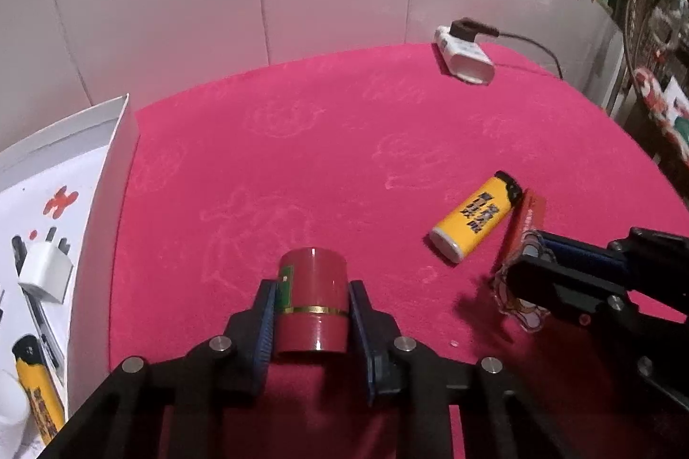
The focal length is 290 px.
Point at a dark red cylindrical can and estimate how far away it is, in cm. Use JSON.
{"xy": [312, 283], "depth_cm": 10.4}
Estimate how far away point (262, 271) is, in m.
0.141
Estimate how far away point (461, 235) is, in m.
0.133
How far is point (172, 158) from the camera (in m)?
0.197
